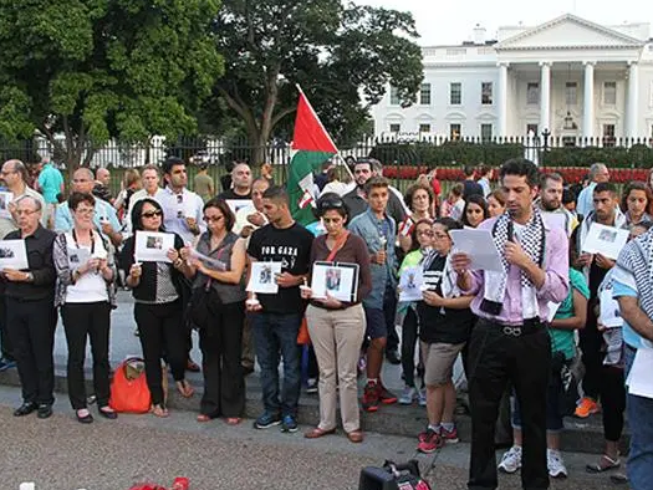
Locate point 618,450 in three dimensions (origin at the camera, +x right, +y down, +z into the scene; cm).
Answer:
(221, 156, 604)

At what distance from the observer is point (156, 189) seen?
8.55 m

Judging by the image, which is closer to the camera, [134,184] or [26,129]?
[134,184]

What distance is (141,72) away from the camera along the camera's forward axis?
32.1 meters

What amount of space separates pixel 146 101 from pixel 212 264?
87.7ft

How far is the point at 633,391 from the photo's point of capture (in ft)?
15.4

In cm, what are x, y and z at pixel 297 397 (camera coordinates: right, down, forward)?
(-24, 131, 697)

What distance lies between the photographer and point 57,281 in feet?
23.7

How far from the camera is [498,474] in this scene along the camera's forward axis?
19.0ft

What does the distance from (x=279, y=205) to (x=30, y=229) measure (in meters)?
2.33

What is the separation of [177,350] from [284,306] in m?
1.36

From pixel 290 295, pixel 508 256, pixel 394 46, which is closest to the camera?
pixel 508 256

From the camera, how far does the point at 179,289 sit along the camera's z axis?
7573mm

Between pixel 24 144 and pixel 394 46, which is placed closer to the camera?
pixel 24 144

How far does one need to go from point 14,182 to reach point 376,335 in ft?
12.8

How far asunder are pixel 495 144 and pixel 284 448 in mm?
22287

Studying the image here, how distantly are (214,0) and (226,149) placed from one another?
54.7 feet

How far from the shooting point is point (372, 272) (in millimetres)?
7458

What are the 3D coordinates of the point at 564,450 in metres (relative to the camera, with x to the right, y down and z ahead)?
(1.86, 1.61, 6.26)

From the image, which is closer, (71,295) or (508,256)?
(508,256)

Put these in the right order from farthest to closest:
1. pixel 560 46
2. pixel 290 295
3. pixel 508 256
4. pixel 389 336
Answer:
pixel 560 46, pixel 389 336, pixel 290 295, pixel 508 256

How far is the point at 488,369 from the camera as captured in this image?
507cm

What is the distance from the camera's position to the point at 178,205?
858 cm
